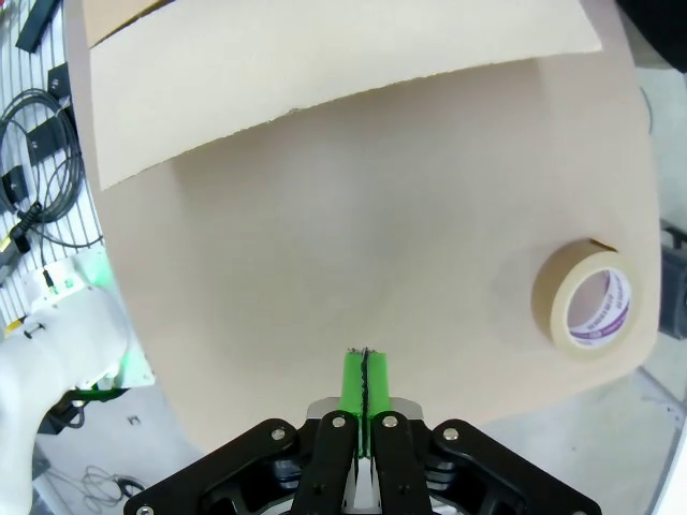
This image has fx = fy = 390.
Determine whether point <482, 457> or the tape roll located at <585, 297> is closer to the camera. point <482, 457>
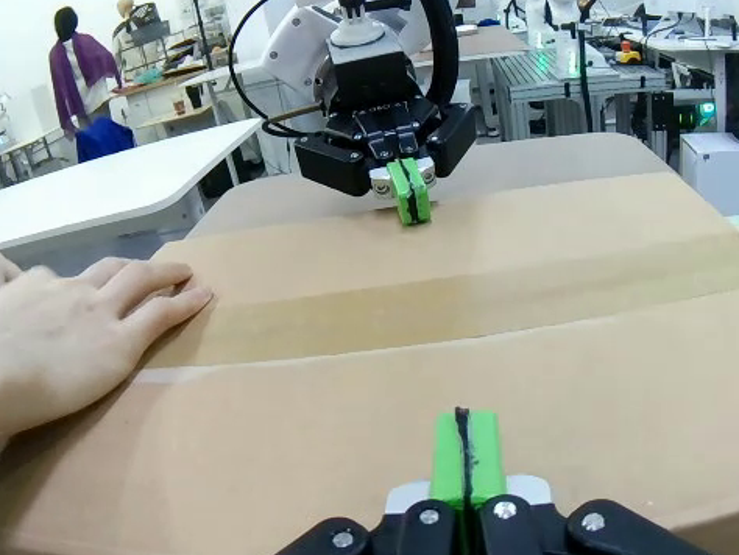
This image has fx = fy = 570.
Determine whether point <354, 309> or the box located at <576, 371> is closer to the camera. box located at <576, 371>
